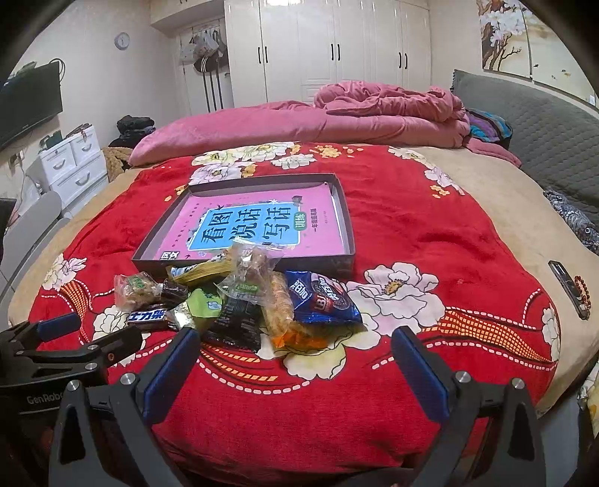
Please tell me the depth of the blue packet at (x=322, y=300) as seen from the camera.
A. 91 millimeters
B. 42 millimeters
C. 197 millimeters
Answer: C. 197 millimeters
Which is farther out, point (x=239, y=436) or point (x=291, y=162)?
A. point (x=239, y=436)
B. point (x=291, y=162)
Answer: B. point (x=291, y=162)
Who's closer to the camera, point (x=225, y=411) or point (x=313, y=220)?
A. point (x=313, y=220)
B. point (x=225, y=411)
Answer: B. point (x=225, y=411)
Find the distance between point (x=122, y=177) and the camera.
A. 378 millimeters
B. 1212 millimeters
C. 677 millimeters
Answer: C. 677 millimeters
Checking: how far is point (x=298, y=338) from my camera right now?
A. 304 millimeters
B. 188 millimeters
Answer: B. 188 millimeters
